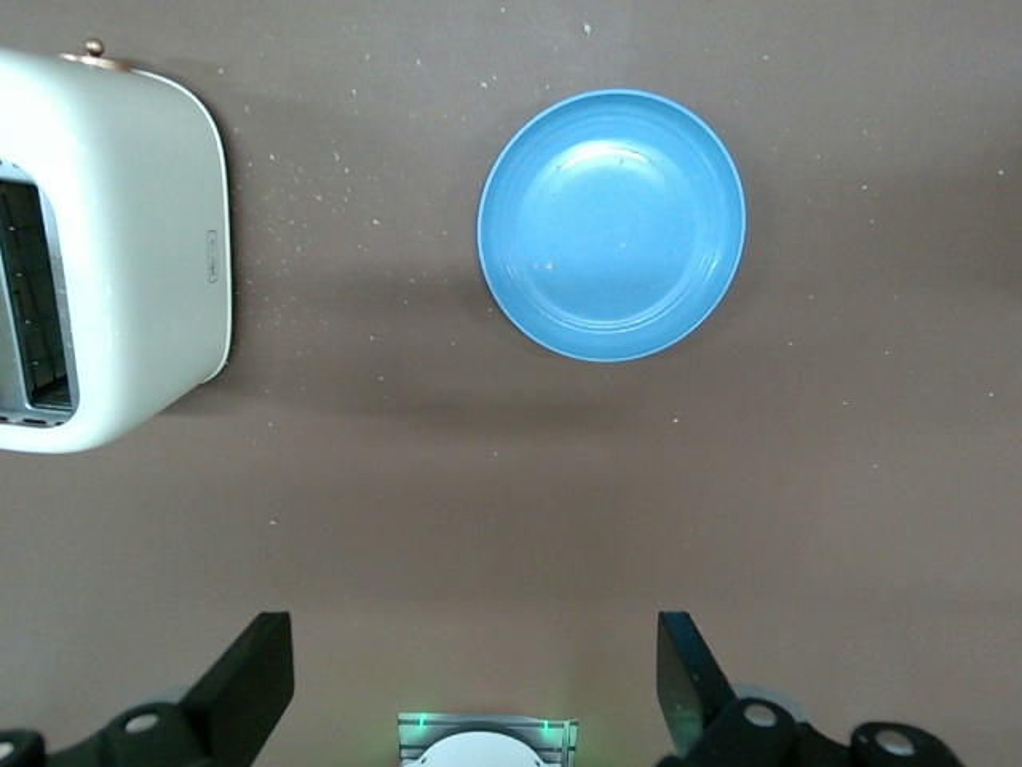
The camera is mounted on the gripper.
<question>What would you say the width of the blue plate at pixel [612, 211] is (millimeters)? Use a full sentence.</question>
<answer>The width across the blue plate at pixel [612, 211] works out to 198 mm.</answer>
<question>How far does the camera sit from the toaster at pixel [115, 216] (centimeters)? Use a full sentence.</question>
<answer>The camera is separated from the toaster at pixel [115, 216] by 33.4 cm.</answer>
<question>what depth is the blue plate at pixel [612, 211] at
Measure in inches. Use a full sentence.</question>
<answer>In this image, the depth of the blue plate at pixel [612, 211] is roughly 18.5 in.</answer>
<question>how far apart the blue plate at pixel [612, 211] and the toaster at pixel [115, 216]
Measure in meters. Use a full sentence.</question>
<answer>distance from the blue plate at pixel [612, 211] to the toaster at pixel [115, 216] is roughly 0.325 m</answer>
